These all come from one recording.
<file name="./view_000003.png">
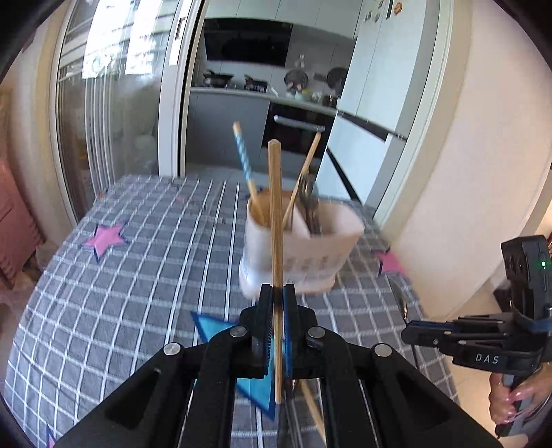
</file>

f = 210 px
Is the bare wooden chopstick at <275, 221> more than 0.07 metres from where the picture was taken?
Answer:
Yes.
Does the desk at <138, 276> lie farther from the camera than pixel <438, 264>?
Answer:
No.
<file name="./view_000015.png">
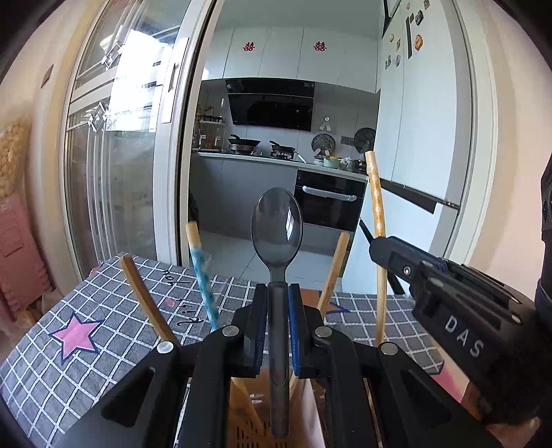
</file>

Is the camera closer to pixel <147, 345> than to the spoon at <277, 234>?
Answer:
No.
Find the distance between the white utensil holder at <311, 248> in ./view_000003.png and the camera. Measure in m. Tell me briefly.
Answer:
About 0.258 metres from the camera.
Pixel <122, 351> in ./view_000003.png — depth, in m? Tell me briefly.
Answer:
The depth is 0.187 metres.
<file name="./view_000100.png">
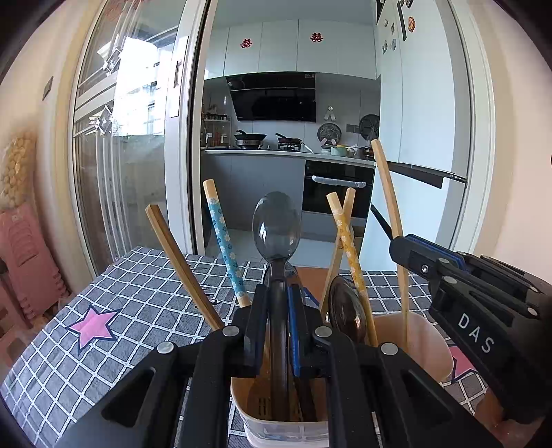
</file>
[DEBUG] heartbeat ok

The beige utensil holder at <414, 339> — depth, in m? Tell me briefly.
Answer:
About 0.142 metres from the camera.
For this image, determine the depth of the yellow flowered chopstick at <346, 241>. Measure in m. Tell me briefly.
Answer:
0.152 metres.
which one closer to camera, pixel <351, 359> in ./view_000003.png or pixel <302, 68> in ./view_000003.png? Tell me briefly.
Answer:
Pixel <351, 359> in ./view_000003.png is nearer the lens.
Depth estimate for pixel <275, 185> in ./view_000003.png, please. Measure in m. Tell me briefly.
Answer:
Close to 0.097 metres.
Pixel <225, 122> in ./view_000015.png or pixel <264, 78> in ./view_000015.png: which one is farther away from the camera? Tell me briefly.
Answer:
My answer is pixel <225, 122> in ./view_000015.png.
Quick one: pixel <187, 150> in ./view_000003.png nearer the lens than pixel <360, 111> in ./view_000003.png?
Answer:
No.
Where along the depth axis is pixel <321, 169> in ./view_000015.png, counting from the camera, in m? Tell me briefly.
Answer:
Estimated at 1.690 metres.
